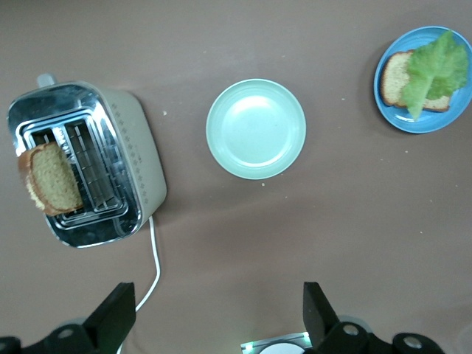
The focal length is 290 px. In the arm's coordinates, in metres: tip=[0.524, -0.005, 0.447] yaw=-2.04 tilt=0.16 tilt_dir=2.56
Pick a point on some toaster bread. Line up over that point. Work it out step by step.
Toaster bread: at (53, 181)
Spot straight below the gripper: (237, 157)
Error right in the picture: about -0.265 m
Error up in the picture: about 0.003 m
Picture right, in the arm's axes = (cos(yaw), sin(yaw)) = (cos(-2.04), sin(-2.04)) = (-0.452, -0.892)
Picture up, in the arm's axes = (-sin(yaw), cos(yaw)) = (0.892, -0.452)
Move = error right * picture right + error up * picture up = -0.265 * (-0.452, -0.892) + 0.003 * (0.892, -0.452) = (0.122, 0.235) m
New position = tip + move = (0.524, -0.005) + (0.122, 0.235) = (0.646, 0.230) m
Length of the move = sqrt(0.122^2 + 0.235^2) = 0.265 m
Lined up before moving (within 0.02 m)? 0.265 >= 0.02, so no
